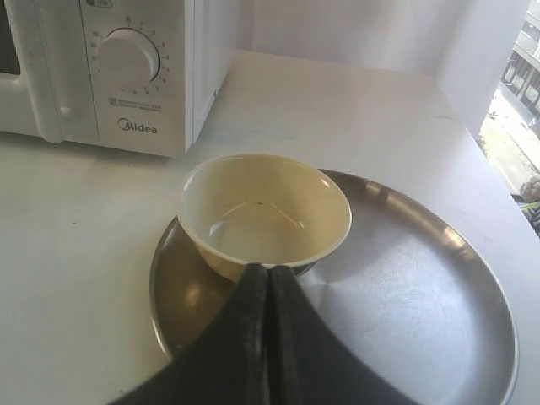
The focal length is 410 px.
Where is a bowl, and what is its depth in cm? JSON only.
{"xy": [268, 210], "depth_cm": 35.5}
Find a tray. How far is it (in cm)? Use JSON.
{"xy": [406, 293], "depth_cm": 30.7}
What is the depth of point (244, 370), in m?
0.068
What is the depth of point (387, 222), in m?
0.366
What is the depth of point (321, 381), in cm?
6.5
